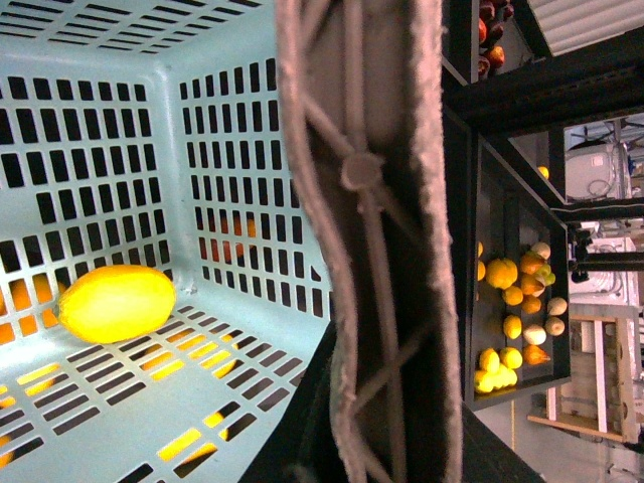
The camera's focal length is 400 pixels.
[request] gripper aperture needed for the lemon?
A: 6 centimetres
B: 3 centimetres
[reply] A: 6 centimetres
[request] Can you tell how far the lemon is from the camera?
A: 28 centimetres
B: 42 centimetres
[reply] A: 28 centimetres
